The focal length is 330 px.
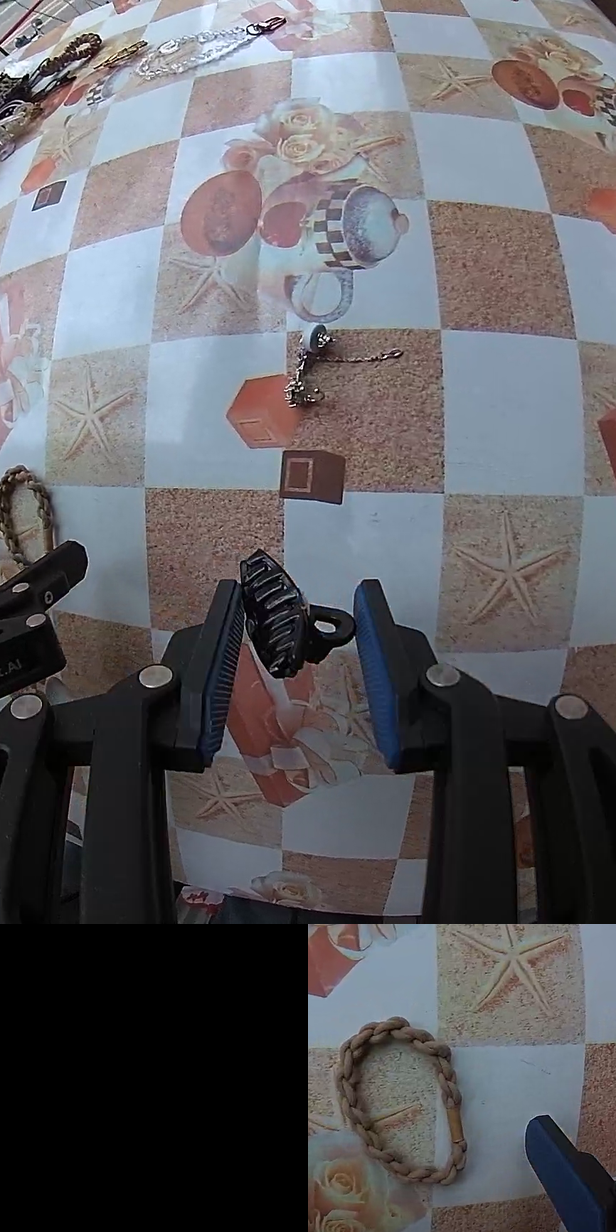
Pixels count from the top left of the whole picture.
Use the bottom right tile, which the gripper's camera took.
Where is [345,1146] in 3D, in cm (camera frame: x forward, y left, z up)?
(12.0, 4.3, -2.8)

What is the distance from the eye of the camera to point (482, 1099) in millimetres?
129

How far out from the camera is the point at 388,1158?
0.392 feet

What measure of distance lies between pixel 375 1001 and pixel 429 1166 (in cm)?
6.8

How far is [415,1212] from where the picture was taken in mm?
131

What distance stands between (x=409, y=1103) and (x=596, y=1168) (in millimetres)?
71

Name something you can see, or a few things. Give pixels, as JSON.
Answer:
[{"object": "tan braided bracelet", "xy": [403, 1101]}]

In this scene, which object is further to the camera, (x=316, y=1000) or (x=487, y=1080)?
(x=487, y=1080)

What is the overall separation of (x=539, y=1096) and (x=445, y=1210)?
0.062 m

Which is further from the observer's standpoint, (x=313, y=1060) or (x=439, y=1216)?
(x=439, y=1216)

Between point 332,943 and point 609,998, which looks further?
point 609,998

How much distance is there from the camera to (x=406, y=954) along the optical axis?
0.373 feet

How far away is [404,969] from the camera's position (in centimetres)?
11.4

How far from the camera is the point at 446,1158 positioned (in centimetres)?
13.0

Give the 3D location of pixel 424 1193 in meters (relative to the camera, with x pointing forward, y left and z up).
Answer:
(0.131, 0.014, -0.048)

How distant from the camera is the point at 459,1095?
0.122 metres

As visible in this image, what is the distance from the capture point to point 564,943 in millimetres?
129
